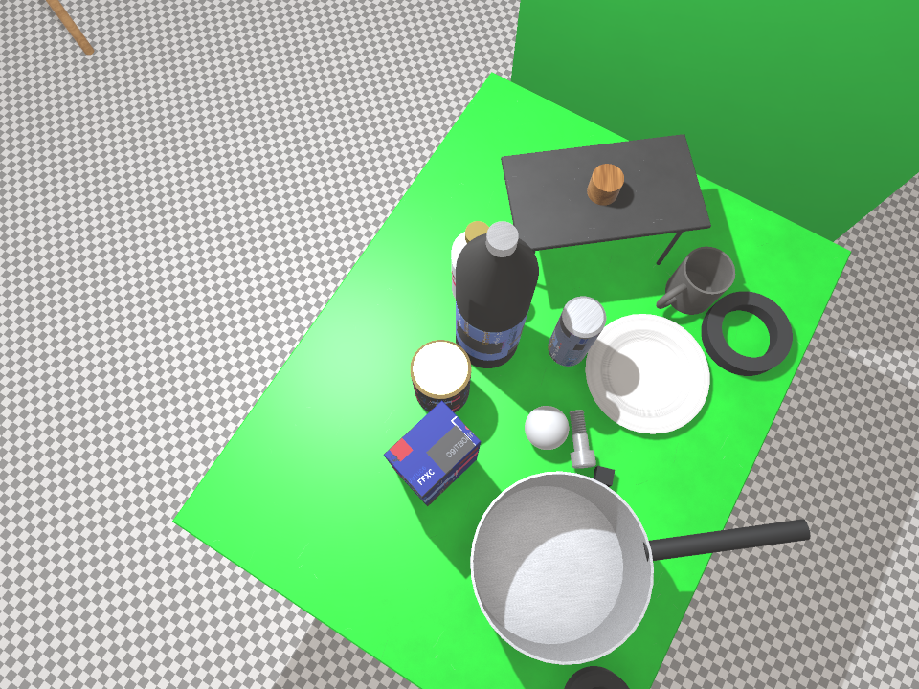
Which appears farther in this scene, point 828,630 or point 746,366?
point 828,630

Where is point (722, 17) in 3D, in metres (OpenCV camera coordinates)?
(0.348, -0.433, 0.868)

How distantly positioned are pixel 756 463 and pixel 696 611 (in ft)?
1.24

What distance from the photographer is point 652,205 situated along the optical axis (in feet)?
2.71

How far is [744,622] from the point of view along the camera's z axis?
4.821 feet

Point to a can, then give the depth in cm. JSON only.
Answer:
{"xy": [576, 330], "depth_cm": 77.6}

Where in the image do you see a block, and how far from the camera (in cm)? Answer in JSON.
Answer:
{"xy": [604, 475], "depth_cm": 83.9}

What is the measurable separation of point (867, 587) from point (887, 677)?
18.7 centimetres

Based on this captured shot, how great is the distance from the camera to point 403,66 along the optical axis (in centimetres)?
191.7

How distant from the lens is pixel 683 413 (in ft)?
2.85

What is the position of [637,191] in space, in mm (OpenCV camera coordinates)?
(226, -194, 832)

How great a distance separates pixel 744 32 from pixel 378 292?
60.2cm

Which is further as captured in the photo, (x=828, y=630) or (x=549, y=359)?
(x=828, y=630)

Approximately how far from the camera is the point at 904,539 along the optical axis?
1.53 metres

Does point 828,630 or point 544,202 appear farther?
point 828,630

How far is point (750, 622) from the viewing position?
4.821 feet

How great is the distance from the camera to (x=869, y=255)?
1745 mm

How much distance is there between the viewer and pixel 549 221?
32.24 inches

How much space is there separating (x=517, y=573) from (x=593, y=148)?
0.55 m
